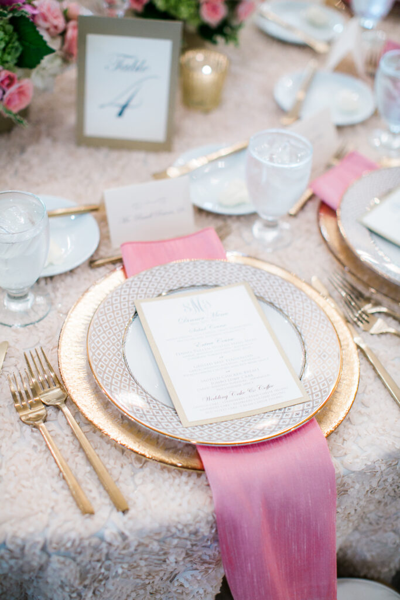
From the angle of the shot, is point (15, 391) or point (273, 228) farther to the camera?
point (273, 228)

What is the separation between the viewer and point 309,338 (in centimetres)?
61

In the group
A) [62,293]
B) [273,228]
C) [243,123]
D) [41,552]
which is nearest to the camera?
[41,552]

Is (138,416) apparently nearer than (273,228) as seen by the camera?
Yes

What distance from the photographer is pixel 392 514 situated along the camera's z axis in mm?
698

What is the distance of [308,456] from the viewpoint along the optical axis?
0.52 metres

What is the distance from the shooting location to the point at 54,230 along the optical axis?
0.80 metres

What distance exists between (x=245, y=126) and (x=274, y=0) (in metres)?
0.73

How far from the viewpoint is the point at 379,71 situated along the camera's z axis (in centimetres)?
99

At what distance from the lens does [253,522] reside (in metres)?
0.50

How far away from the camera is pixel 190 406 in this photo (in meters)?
0.52

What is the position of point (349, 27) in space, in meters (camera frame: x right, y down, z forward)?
(0.38, -0.69, 1.22)

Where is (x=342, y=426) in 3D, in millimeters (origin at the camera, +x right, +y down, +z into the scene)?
(178, 158, 603)

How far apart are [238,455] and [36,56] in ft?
2.45

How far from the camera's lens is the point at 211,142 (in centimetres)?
106

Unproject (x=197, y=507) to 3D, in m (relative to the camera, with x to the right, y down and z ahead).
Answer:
(0.00, 0.22, 0.51)

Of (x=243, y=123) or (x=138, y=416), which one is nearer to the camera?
(x=138, y=416)

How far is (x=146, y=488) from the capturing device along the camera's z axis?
1.71ft

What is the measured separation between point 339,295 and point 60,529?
520 mm

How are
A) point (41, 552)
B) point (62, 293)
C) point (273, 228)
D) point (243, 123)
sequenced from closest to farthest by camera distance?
point (41, 552) → point (62, 293) → point (273, 228) → point (243, 123)

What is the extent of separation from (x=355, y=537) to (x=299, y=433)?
1.08 ft

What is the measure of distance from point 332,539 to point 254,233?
0.51 meters

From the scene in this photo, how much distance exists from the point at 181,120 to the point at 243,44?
49cm
